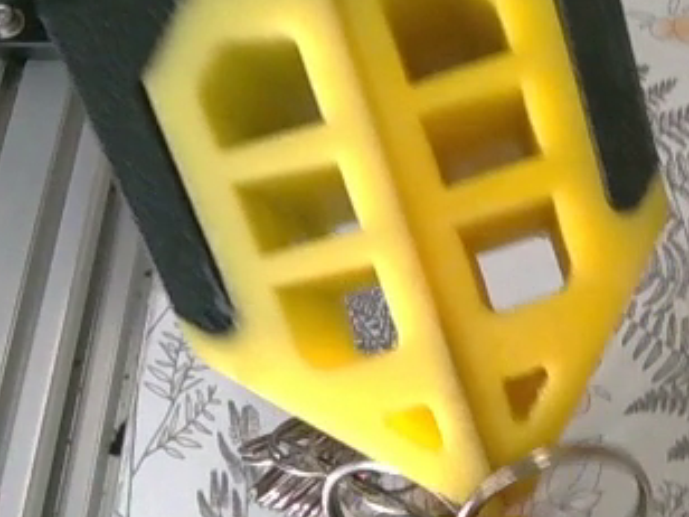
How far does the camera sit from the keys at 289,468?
285 millimeters
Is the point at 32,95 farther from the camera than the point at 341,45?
yes
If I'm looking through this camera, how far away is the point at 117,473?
309 millimeters
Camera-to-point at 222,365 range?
93 millimeters
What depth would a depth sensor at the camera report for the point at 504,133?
88 millimeters
